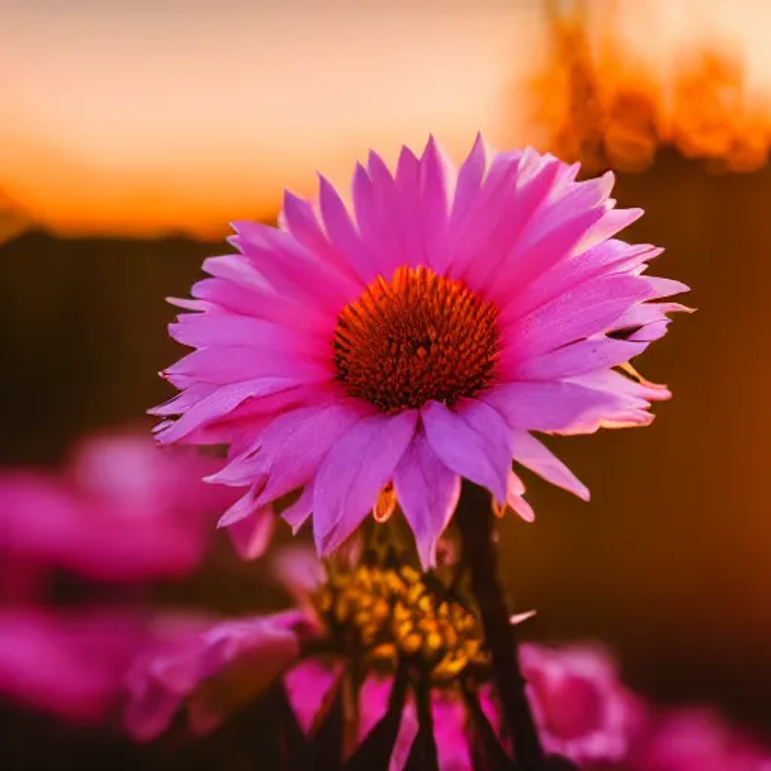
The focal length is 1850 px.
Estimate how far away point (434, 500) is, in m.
0.26
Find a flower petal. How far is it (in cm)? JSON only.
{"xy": [357, 475], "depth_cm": 26.5}
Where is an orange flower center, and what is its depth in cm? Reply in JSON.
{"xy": [416, 341], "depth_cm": 31.3}
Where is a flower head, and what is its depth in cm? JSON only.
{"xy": [416, 338], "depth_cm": 31.3}
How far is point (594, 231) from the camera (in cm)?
29.0
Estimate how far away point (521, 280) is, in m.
0.30
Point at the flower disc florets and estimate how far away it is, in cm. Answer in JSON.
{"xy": [401, 622], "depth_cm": 29.3}
